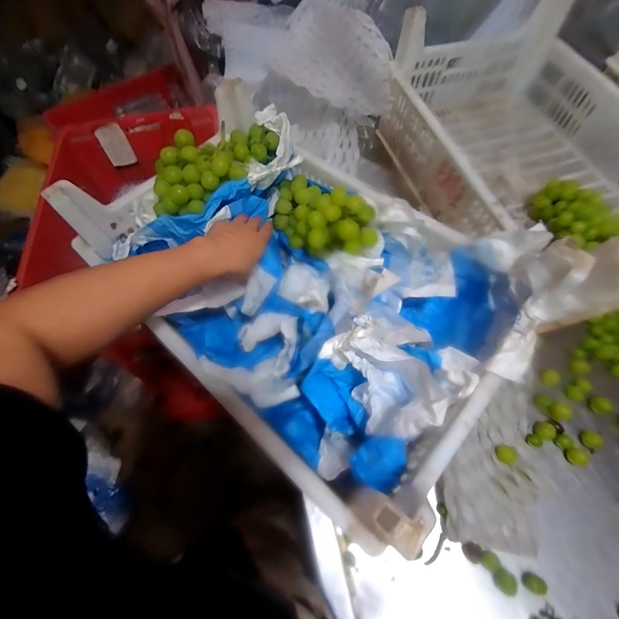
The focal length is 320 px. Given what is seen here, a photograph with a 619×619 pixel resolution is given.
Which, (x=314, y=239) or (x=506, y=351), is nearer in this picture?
(x=506, y=351)

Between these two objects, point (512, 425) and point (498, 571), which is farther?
point (512, 425)

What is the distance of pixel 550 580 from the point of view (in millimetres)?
436

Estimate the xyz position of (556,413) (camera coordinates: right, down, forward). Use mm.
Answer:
(418, 176, 537)

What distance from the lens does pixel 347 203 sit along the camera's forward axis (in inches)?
19.10

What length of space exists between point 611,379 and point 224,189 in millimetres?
744

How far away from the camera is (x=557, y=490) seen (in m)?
0.487

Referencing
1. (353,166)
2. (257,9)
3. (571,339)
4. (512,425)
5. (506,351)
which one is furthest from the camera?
(257,9)

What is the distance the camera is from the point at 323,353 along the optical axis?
32.8cm

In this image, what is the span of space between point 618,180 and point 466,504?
0.702m

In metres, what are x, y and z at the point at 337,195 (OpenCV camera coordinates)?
(0.043, -0.171, 0.479)

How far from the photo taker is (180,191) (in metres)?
0.475

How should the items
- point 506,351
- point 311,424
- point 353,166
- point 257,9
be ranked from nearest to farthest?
point 506,351
point 311,424
point 353,166
point 257,9

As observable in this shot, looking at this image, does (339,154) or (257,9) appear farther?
(257,9)

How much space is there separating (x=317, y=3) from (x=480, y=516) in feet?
3.969

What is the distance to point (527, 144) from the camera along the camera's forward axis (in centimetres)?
70.7

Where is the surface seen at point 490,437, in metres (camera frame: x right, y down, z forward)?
(0.291, 0.205, 0.508)

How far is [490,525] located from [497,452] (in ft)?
0.335

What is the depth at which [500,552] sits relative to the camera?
1.494ft

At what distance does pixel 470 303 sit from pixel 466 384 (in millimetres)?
165

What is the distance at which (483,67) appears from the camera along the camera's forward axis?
0.725m

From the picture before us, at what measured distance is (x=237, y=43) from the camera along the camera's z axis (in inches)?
33.86

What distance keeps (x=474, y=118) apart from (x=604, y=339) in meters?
0.548
